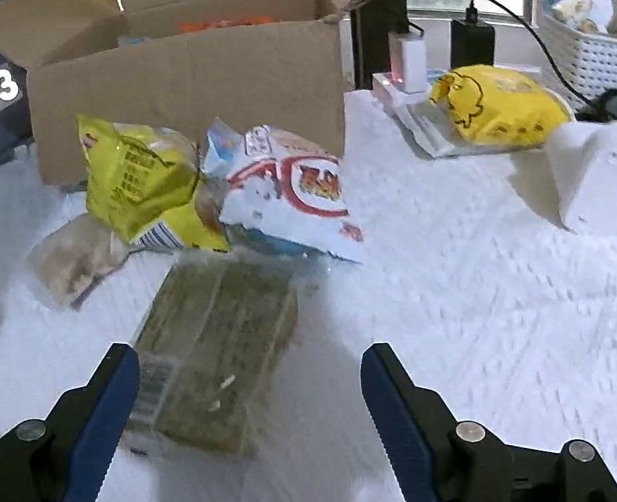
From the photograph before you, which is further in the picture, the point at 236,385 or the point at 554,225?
the point at 554,225

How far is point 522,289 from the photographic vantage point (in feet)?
0.77

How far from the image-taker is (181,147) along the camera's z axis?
22.1 centimetres

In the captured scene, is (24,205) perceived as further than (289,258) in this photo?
Yes

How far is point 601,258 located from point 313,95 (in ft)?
0.80

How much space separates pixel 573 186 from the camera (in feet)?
0.76

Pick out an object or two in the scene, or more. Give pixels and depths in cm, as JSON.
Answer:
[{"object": "brown pack", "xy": [219, 358], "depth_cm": 19.3}]

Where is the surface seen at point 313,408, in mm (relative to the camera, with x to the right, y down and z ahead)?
(4, 78, 194)

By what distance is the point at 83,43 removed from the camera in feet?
1.19

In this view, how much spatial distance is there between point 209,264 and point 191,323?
0.04m

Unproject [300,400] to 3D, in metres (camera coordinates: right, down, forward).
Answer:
(-0.003, 0.075, 0.198)

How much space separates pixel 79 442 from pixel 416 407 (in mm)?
73

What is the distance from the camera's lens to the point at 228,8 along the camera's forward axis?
446 mm

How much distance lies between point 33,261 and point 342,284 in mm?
220

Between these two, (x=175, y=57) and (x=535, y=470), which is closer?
(x=535, y=470)

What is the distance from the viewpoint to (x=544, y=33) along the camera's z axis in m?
0.35

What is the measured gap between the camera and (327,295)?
246 millimetres

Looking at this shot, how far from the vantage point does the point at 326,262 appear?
265mm
